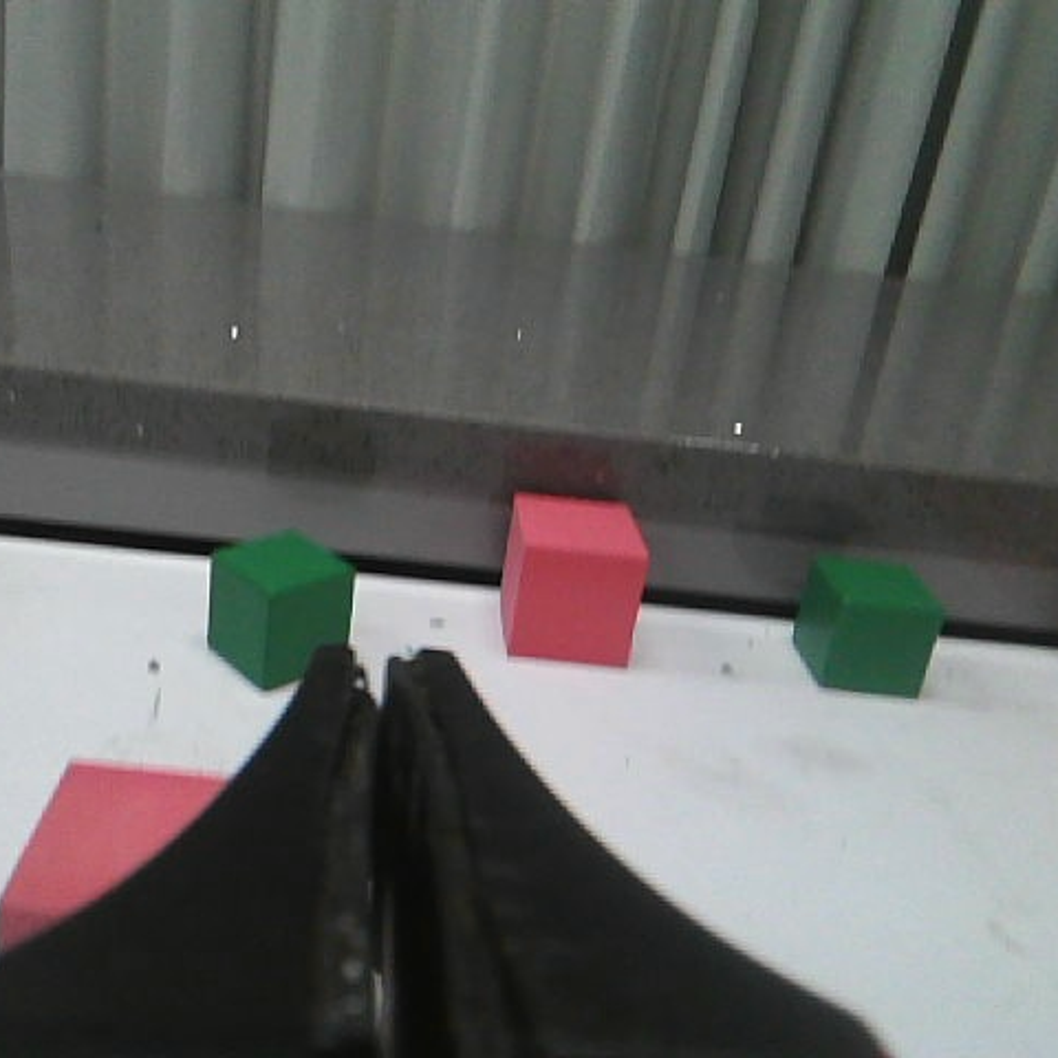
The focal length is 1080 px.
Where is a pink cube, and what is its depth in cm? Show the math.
Location: (578, 556)
Edge pixels: (566, 660), (582, 500)
Apparent span = sqrt((582 - 566)^2 + (660 - 500)^2) = 161 px
Real span ≈ 8.3 cm
Depth = focal length * real span / apparent span = 1080 * 8.3 / 161 = 55.7 cm
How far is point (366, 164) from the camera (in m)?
1.168
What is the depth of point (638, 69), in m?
1.096
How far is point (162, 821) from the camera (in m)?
0.308
